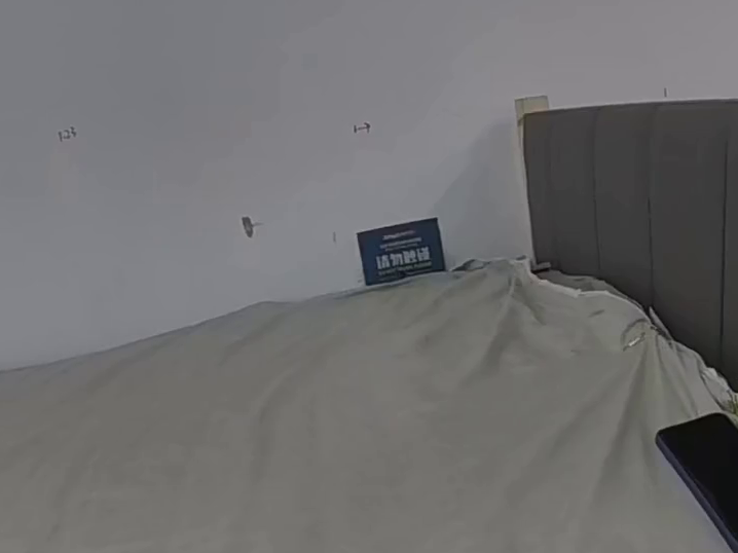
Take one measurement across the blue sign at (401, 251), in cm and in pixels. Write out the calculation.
True size: about 17.4 cm
Edge pixels: (362, 259), (441, 244)
Size in the image = sqrt((441 - 362)^2 + (259 - 244)^2) = 80 px
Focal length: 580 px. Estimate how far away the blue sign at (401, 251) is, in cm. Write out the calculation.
Distance from the camera = focal length * true size / size in the image = 580 * 17.4 / 80 = 126.2 cm
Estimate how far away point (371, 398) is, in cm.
70.0
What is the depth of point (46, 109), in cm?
106.4
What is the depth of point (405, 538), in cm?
46.0
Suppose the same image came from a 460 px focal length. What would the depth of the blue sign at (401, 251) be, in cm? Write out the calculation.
Distance from the camera = focal length * true size / size in the image = 460 * 17.4 / 80 = 100.0 cm
